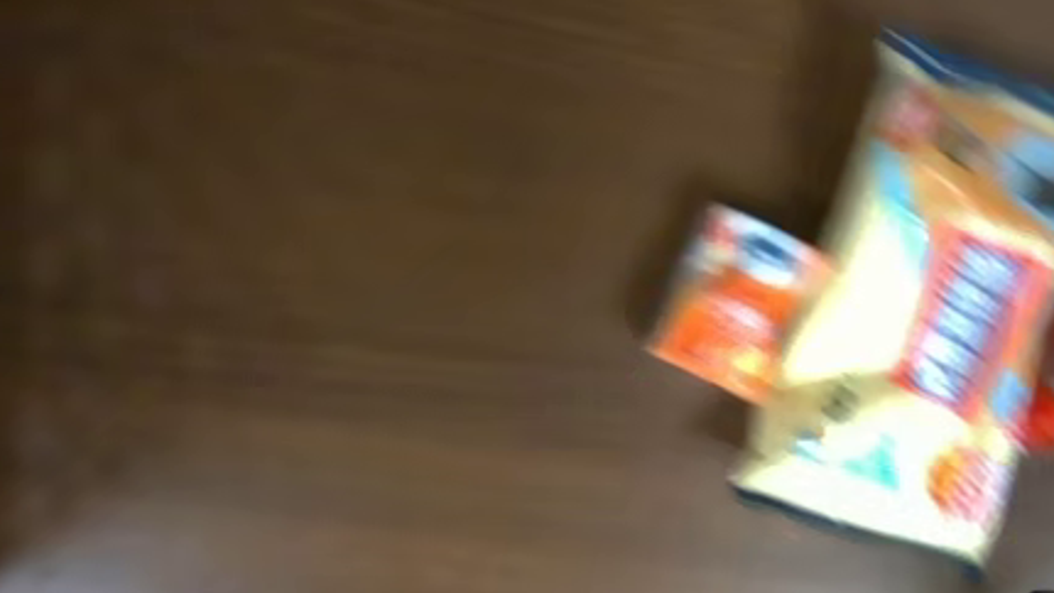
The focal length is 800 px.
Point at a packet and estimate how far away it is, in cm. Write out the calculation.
Position in the image: (998, 172)
Edges: (885, 535), (1037, 89)
Span in pixels = sqrt((1037 - 885)**2 + (535 - 89)**2) = 471 px
True span ~ 21.1 cm
Depth = focal length * true span / span in pixels = 800 * 21.1 / 471 = 35.8 cm
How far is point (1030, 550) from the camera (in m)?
0.414
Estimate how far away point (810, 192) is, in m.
0.380
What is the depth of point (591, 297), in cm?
37.4
